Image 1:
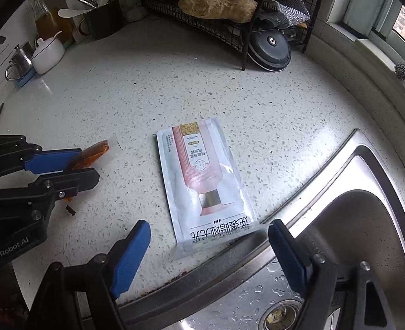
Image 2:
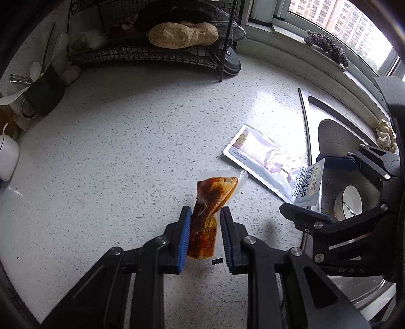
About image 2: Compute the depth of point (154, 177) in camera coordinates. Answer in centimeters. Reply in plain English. Maybe 15.2 centimetres.
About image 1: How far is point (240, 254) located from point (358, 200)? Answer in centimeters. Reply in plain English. I'd say 14.4 centimetres.
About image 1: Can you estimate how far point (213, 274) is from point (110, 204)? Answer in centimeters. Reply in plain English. Around 10.8 centimetres, point to point.
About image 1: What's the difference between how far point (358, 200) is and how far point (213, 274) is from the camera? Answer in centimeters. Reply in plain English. Around 2.1 centimetres, I think.
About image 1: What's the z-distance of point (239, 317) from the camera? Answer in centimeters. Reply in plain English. I'd estimate 10.4 centimetres.
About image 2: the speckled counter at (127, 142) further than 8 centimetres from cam Yes
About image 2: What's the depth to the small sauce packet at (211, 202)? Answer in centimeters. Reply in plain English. 11.4 centimetres, roughly.
